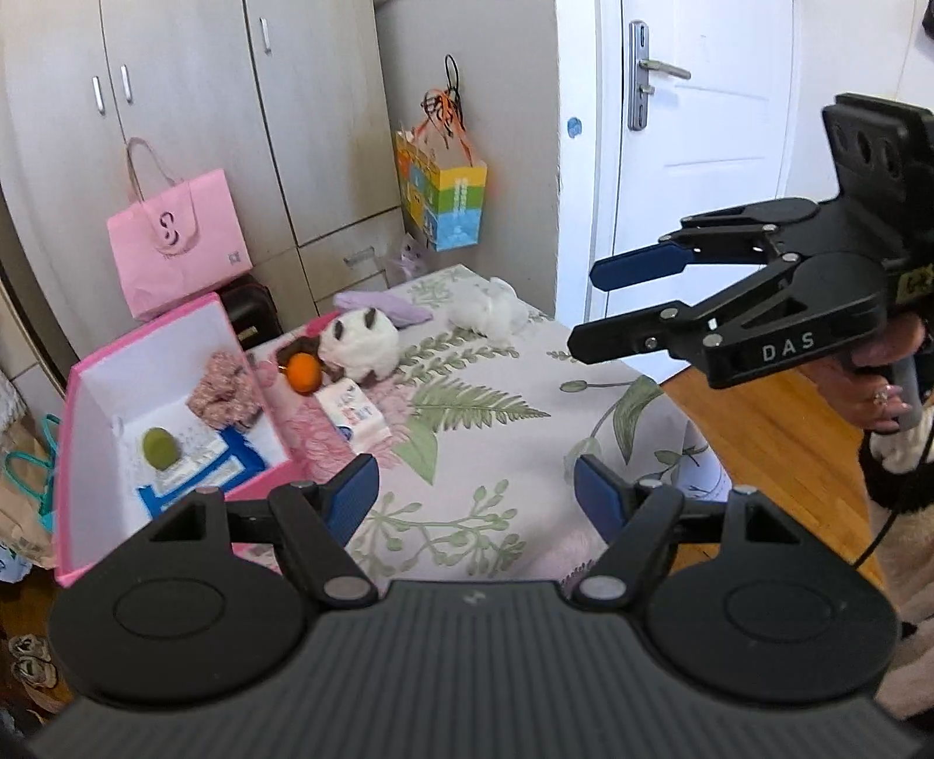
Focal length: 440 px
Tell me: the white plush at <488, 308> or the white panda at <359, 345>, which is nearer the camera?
The white panda sits closer.

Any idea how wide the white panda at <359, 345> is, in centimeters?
Around 8.1 cm across.

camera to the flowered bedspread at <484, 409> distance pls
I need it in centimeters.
Around 42.0 cm.

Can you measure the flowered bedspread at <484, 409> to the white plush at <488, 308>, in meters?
~0.126 m

